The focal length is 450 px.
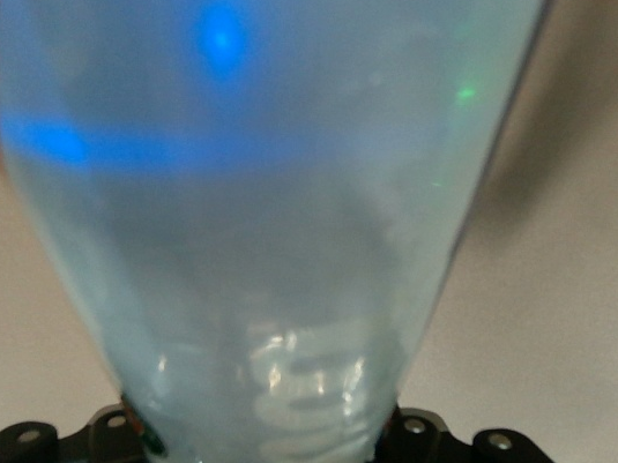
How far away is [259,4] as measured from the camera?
0.311 ft

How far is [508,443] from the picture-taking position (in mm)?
105

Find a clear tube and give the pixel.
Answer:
[263, 234]

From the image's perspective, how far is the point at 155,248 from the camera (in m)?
0.14

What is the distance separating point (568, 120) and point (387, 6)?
5.5cm

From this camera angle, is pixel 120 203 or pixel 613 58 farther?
pixel 120 203

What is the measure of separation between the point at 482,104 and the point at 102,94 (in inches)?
3.71

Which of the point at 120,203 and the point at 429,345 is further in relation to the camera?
the point at 429,345

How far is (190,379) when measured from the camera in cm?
14.8

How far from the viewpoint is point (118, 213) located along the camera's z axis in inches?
5.28

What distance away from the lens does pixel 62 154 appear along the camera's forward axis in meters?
0.12

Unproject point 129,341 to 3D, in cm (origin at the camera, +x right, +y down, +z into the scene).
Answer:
(-6.7, 4.1, 16.7)

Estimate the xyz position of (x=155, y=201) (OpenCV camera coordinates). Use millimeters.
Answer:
(-45, -9, 130)

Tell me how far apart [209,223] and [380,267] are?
0.189 ft

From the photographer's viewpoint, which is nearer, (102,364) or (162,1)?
(162,1)

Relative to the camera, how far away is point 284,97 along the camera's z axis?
109mm

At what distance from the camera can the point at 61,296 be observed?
0.548ft

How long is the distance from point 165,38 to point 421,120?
0.212 ft
